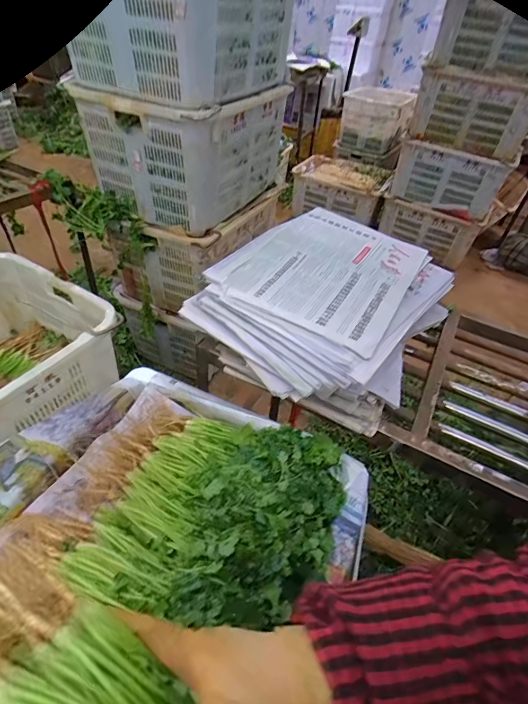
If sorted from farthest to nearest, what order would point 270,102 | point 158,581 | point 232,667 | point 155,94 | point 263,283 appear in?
point 270,102, point 155,94, point 263,283, point 158,581, point 232,667

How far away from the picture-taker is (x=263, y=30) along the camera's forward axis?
112.1cm

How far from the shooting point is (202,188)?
1.158 m

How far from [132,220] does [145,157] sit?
204mm

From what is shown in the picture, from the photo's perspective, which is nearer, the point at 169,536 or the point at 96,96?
the point at 169,536

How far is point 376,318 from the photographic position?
621 millimetres

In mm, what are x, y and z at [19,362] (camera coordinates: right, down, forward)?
(-691, 29, 1070)

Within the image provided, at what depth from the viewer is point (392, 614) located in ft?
0.851

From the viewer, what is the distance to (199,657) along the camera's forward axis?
0.804 ft

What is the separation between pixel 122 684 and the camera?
0.237 meters

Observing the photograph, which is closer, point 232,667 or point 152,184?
point 232,667

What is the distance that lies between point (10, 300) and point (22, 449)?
760mm

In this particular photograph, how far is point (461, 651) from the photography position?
0.794 ft

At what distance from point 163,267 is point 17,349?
1.785 ft

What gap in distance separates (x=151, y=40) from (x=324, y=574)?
3.778ft

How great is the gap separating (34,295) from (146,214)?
17.35 inches

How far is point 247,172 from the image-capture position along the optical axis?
1393mm

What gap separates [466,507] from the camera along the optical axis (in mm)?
1359

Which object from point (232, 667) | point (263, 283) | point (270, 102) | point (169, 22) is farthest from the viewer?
point (270, 102)

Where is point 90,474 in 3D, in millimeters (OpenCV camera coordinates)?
(-256, 181, 561)

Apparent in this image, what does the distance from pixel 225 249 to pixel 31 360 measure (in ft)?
2.324

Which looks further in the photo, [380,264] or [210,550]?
[380,264]

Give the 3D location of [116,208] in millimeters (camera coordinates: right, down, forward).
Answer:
(-489, -475, 1255)
